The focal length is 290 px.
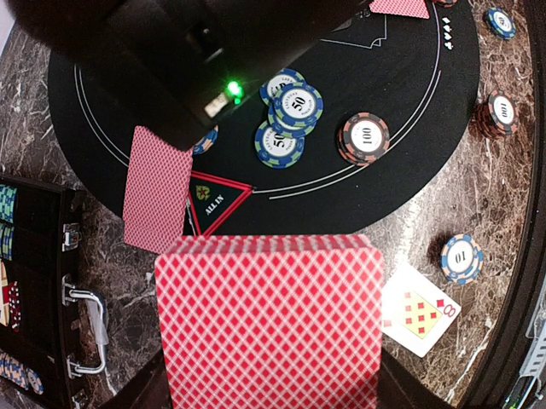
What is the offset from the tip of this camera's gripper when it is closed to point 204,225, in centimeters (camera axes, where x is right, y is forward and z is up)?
(-5.3, 14.7, 3.8)

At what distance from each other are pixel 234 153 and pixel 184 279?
0.580 ft

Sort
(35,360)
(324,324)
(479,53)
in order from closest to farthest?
(324,324) → (479,53) → (35,360)

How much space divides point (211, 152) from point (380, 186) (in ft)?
0.476

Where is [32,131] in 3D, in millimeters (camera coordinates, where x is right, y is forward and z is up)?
(-275, 262, 88)

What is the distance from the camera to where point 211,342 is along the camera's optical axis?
0.074m

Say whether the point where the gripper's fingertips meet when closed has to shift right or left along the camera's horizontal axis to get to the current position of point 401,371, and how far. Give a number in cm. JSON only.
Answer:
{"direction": "right", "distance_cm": 3.6}

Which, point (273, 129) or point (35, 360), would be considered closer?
point (273, 129)

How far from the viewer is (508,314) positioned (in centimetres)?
22.2

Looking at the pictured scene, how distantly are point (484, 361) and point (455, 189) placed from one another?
0.645ft

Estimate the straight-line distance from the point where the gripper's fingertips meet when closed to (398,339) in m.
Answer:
0.200

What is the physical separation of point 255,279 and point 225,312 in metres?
0.012

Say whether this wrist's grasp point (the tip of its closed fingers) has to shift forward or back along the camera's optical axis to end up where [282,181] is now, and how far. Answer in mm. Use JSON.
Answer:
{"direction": "forward", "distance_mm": 145}

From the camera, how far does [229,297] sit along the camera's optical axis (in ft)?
0.244

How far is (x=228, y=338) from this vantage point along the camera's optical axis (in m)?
0.074

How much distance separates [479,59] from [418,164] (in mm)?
143

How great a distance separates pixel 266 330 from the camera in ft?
0.240

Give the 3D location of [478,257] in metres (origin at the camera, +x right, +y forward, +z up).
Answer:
(0.191, 0.212, -0.047)

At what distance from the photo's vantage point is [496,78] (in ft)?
0.713

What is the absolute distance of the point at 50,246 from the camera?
22.0 centimetres

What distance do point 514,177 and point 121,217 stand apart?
38.7cm

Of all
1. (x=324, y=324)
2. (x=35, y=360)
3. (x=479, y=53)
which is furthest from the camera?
(x=35, y=360)

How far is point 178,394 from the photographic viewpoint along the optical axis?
2.88 inches

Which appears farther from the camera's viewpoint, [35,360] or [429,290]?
[35,360]

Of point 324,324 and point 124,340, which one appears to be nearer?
point 324,324

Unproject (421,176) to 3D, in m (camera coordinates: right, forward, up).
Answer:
(0.134, 0.227, 0.025)

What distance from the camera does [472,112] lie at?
0.221m
